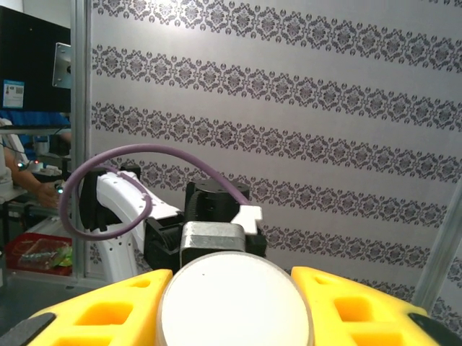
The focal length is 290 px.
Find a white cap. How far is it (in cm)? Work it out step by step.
Position in the image: (229, 298)
Edge pixels: (162, 298), (304, 298)
Span in pixels = 304 - 162 = 142 px
Actual span ≈ 3.7 cm
Distance = focal length · actual span / span in pixels = 290 · 3.7 / 142 = 7.6 cm
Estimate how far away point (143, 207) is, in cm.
39.3
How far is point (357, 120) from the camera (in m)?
0.711
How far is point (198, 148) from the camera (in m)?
0.734
